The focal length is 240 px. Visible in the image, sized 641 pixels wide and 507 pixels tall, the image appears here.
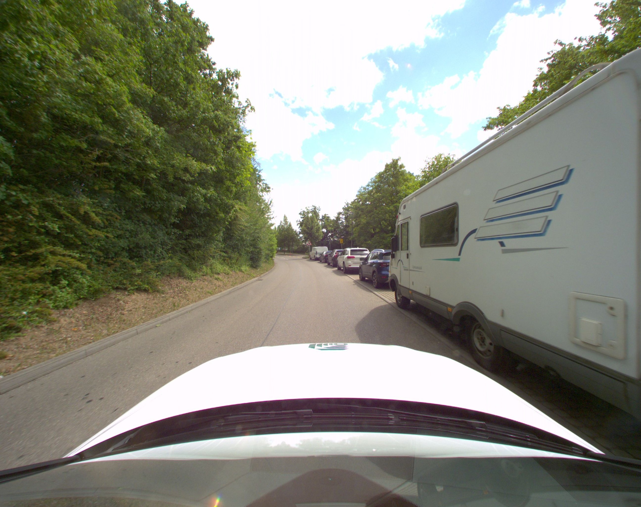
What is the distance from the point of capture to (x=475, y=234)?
3.01 metres

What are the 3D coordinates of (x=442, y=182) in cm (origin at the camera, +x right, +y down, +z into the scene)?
(187, -109, 381)

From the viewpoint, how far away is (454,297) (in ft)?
11.3

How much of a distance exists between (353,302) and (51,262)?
6.99 m

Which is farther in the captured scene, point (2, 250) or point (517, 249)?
point (2, 250)

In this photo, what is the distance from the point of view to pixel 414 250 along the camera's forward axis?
4.96 meters

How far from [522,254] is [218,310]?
272 inches

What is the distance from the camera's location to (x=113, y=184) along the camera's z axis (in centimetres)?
560

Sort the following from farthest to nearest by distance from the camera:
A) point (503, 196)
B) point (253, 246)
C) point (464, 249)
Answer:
point (253, 246), point (464, 249), point (503, 196)

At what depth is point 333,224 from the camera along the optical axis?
6091cm

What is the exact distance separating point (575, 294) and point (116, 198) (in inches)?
326

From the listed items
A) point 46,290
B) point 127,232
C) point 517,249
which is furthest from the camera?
point 127,232

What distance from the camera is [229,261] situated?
13792 mm

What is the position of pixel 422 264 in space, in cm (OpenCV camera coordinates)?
(185, 23, 455)

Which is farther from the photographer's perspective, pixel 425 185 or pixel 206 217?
pixel 206 217

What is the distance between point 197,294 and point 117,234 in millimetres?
2934

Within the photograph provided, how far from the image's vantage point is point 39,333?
3789 mm

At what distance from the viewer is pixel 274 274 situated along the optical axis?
1844cm

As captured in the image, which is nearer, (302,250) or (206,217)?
(206,217)

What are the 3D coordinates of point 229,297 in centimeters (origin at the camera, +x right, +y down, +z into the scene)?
(-353, 165, 886)

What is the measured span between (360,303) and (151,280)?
600 cm

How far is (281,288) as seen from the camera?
10960 millimetres

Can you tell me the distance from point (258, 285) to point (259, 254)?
6.40m
